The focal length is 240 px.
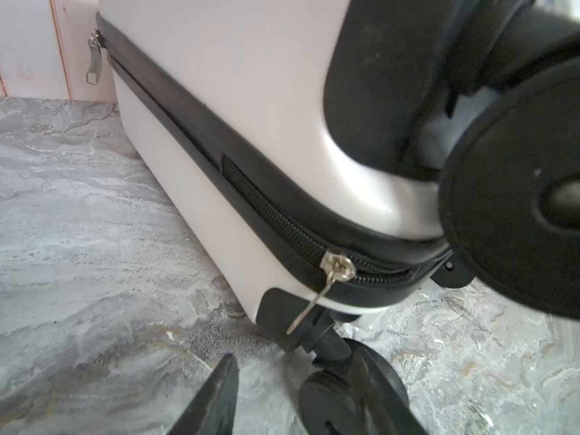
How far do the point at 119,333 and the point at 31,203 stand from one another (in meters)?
0.145

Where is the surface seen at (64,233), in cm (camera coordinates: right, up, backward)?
(-18.5, -1.2, -20.4)

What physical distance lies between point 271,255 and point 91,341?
0.134m

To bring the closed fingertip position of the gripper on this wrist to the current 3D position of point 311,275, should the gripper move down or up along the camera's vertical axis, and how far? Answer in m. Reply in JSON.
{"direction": "up", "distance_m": 0.028}

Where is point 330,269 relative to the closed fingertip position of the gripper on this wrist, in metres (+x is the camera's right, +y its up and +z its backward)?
(0.016, 0.033, -0.010)

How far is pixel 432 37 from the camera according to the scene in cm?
6.6

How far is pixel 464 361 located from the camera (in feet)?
0.802

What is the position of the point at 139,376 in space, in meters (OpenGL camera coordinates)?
(-0.095, -0.094, -0.153)

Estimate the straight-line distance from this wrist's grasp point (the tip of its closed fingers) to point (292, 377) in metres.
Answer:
0.106

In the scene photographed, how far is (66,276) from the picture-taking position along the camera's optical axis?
0.182m

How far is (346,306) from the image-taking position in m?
0.113

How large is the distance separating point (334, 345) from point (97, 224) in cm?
22.1

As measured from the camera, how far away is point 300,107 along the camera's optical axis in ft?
0.307

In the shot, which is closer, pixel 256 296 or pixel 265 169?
pixel 265 169

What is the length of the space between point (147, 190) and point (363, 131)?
0.845 ft

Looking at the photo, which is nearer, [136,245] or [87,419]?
[87,419]

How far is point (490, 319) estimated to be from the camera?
0.306 metres

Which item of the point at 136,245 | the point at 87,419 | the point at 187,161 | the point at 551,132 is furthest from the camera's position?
the point at 136,245

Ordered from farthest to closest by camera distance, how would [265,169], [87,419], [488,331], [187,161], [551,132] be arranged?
[488,331], [187,161], [87,419], [265,169], [551,132]

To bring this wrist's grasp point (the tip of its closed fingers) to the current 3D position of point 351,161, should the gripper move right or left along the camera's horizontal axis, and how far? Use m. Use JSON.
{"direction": "right", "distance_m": 0.021}

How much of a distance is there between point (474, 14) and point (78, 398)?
235 millimetres

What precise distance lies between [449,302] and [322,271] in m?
0.282

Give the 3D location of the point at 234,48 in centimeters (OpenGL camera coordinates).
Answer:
(-2.5, 7.1, -11.1)

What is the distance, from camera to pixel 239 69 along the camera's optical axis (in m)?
0.112

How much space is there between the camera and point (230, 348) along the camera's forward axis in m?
0.182

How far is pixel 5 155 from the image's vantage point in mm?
241

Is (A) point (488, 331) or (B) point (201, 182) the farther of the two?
(A) point (488, 331)
